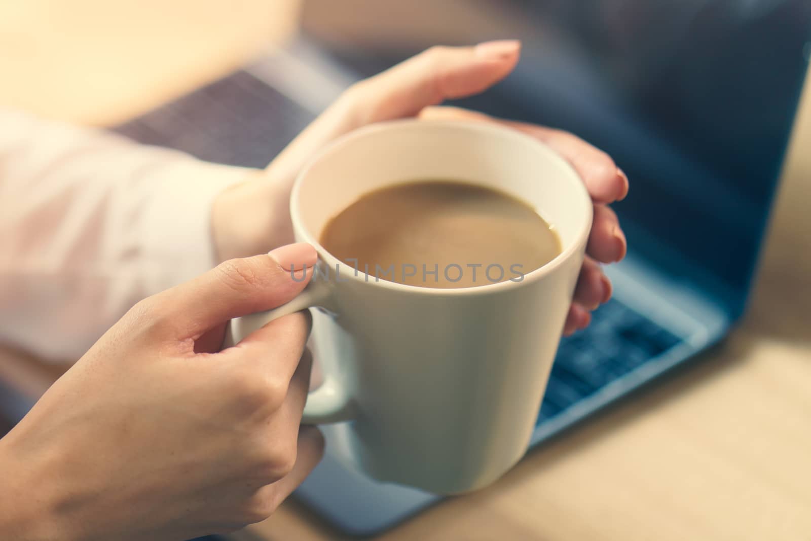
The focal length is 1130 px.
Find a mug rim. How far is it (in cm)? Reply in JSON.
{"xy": [424, 289], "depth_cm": 29.2}
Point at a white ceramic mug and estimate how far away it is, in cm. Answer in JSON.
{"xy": [425, 337], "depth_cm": 30.2}
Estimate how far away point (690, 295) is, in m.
0.43
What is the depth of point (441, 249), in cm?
34.9
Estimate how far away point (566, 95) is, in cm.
43.8
